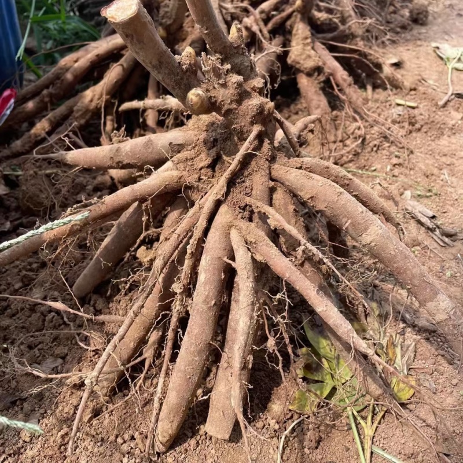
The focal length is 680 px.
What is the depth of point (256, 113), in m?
0.795
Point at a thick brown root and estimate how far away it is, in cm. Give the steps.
Position in the image: (197, 330)
Endpoints: (164, 450), (227, 209)
Size in the image = √((227 - 164)² + (450 - 209)²) = 249 px
Physical size ≈ 28.6 cm
Distance = focal length · physical size / size in the image = 680 · 28.6 / 249 = 78.1 cm
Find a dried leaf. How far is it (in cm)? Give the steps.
Position in the image: (317, 370)
Endpoints: (303, 366), (332, 377)
Size in the image = √((332 - 303)² + (377 - 366)²) = 31 px
Physical size ≈ 3.8 cm
Distance = focal length · physical size / size in the image = 680 · 3.8 / 31 = 83.4 cm
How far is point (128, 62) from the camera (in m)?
1.103
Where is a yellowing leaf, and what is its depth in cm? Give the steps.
Position in the image: (310, 397)
Endpoints: (290, 409), (332, 384)
Size in the image = √((332 - 290)² + (409 - 384)²) = 49 px
Physical size ≈ 5.9 cm
Distance = focal length · physical size / size in the image = 680 · 5.9 / 49 = 81.9 cm
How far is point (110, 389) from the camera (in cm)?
83.6
